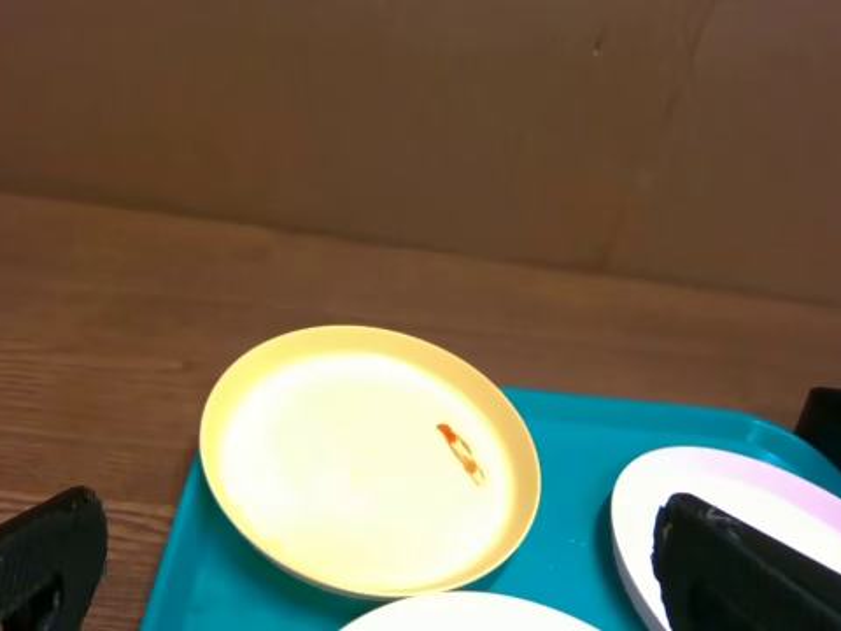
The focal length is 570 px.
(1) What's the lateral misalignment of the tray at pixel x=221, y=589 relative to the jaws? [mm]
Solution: left: 70 millimeters
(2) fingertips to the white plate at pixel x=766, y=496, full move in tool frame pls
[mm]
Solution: right: 239 millimeters, down: 182 millimeters and forward: 195 millimeters
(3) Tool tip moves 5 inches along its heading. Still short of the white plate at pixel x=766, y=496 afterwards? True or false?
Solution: true
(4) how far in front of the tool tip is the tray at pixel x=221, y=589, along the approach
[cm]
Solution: 10.0 centimeters
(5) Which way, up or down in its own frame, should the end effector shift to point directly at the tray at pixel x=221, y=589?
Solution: down
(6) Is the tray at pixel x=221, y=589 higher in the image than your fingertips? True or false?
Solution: false
